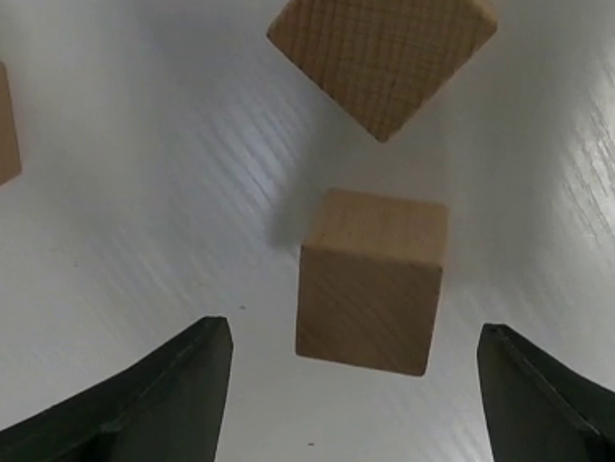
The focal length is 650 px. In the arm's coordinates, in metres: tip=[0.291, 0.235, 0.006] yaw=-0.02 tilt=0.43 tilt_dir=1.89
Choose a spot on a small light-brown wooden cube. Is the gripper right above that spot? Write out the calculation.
Small light-brown wooden cube: at (369, 281)
Spot straight below the gripper: (348, 340)
Offset right in the image ~ 0.006 m
Offset up in the image ~ 0.018 m
Image right, in the arm's axes = (cos(yaw), sin(yaw)) = (cos(-0.02), sin(-0.02)) = (1.000, -0.020)
Image up, in the arm's axes = (-sin(yaw), cos(yaw)) = (0.020, 1.000)
Move = offset right * image right + offset up * image up = 0.006 * (1.000, -0.020) + 0.018 * (0.020, 1.000) = (0.006, 0.018) m
Target = tip + move = (0.291, 0.235) + (0.006, 0.018) = (0.297, 0.253) m
Distance to move = sqrt(0.006**2 + 0.018**2) = 0.019 m
Lined up (within 0.02 m)? 0.019 < 0.02, so yes
